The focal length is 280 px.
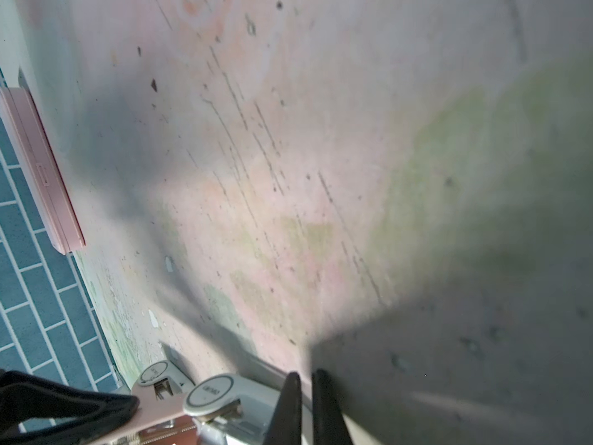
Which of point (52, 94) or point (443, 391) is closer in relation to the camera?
point (443, 391)

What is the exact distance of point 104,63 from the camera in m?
0.154

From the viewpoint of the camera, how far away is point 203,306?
15.3cm

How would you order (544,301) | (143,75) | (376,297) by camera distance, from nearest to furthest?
(544,301) < (376,297) < (143,75)

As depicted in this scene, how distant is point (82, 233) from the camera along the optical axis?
400 millimetres

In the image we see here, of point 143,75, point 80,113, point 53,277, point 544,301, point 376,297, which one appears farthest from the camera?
point 53,277

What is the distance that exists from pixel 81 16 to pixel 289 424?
0.212 meters

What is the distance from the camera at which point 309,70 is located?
6.5cm

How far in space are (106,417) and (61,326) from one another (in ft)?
2.241

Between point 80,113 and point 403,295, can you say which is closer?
point 403,295

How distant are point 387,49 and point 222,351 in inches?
5.89

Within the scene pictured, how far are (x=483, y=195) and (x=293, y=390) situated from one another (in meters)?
0.070

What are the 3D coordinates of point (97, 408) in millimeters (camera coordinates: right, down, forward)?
(-85, 74, 120)

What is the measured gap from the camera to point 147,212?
0.174 meters

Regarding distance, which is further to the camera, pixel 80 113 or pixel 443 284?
pixel 80 113

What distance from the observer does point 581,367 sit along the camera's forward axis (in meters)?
0.044

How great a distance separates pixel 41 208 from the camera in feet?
1.269

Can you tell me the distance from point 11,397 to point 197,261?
0.307ft

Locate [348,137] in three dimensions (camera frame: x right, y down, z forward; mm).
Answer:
(12, -18, 62)

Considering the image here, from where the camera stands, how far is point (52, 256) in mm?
613

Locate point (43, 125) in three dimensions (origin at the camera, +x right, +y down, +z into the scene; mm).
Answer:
(-319, -114, 364)

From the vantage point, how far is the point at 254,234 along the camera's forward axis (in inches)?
3.88

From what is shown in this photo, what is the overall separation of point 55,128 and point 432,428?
408mm
